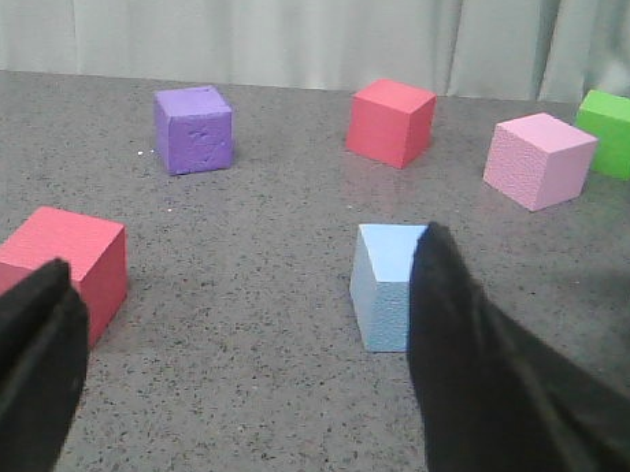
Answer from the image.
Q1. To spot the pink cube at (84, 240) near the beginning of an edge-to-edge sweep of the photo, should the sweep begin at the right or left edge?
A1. left

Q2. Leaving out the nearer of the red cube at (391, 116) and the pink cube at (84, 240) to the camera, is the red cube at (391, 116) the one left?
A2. yes

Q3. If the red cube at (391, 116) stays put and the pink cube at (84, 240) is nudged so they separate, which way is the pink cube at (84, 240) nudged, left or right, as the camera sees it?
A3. left

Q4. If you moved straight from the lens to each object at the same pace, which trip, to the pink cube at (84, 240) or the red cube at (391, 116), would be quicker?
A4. the pink cube

